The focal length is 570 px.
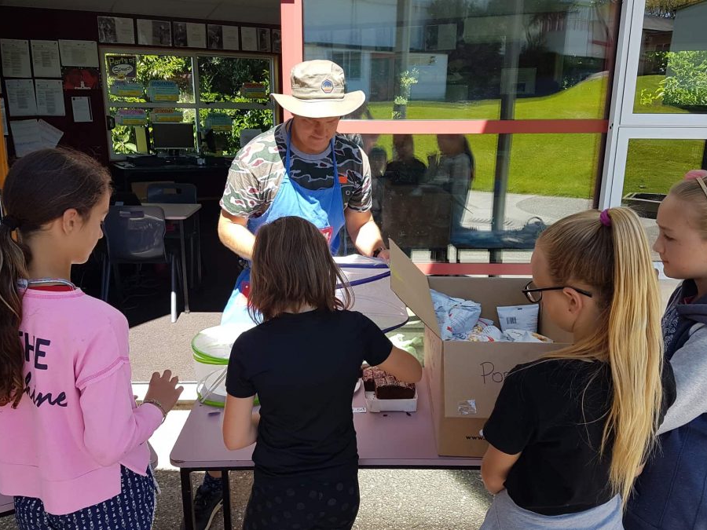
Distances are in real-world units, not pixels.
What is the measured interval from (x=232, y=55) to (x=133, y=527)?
7868 millimetres

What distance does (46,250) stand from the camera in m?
1.19

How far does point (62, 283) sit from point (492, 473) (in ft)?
3.19

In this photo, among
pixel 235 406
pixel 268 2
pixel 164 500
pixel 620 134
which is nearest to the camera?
pixel 235 406

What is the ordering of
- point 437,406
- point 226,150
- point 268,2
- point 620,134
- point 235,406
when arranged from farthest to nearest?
point 226,150 > point 268,2 > point 620,134 > point 437,406 > point 235,406

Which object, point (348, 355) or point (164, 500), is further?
point (164, 500)

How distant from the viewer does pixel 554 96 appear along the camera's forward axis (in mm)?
2951

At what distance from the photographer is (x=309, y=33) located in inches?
108

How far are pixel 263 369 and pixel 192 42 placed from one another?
25.2 ft

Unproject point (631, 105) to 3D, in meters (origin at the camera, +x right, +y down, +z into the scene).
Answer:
(1.40, -0.80, 2.86)

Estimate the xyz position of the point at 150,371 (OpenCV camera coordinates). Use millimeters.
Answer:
(-1238, 647, 3489)

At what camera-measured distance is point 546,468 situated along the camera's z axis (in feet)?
3.67

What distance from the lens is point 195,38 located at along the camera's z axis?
309 inches

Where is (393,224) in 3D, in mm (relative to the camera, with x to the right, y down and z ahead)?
(217, -219, 3107)

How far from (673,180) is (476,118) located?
1.10m

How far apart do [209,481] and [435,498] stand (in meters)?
0.97

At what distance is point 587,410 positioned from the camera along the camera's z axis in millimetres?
1068

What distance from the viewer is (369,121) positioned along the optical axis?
2896mm

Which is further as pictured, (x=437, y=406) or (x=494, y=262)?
(x=494, y=262)

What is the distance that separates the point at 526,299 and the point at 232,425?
1071 millimetres

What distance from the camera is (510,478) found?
1.20 metres

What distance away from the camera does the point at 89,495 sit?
1.23 m

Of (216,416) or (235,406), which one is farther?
(216,416)
